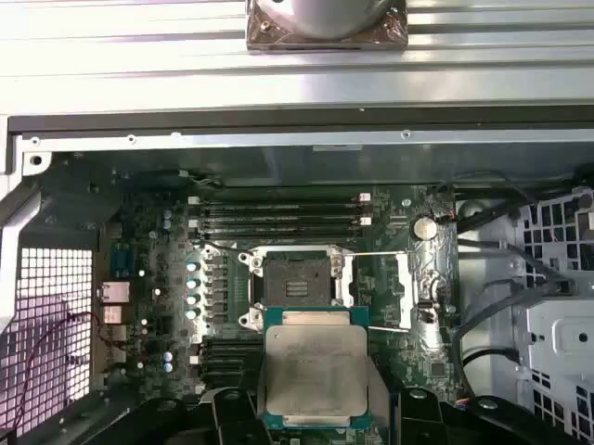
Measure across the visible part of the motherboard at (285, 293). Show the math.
Physical size ≈ 29.8 cm
Edge pixels: (103, 293), (458, 293)
Size in pixels = 458 − 103 = 355 px
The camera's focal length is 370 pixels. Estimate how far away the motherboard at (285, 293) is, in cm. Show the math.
Distance from the camera = focal length × physical size ÷ size in pixels = 370 × 29.8 ÷ 355 = 31.1 cm
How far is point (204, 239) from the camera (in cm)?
32.7
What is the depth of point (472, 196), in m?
0.342
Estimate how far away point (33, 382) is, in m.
0.227
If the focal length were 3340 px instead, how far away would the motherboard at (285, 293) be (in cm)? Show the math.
Distance from the camera = focal length × physical size ÷ size in pixels = 3340 × 29.8 ÷ 355 = 280.4 cm
